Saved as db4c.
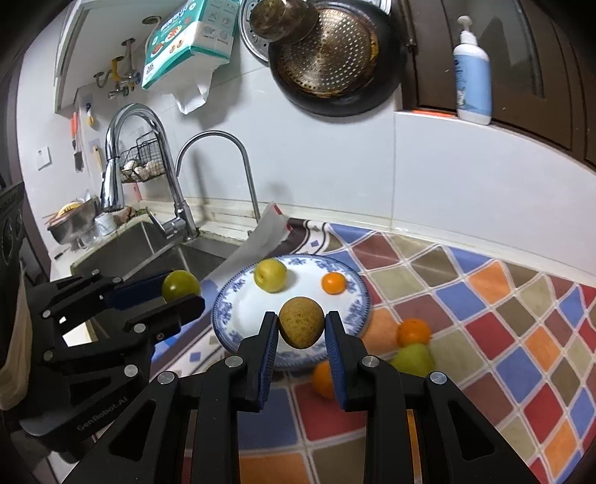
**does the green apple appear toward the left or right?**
Right

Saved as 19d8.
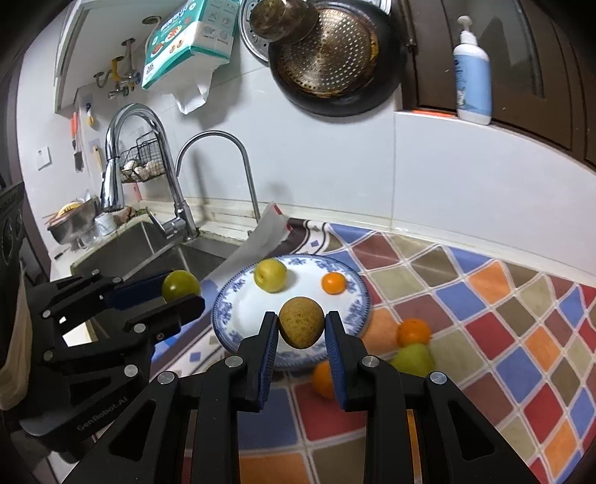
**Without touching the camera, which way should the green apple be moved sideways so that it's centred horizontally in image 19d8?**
Left

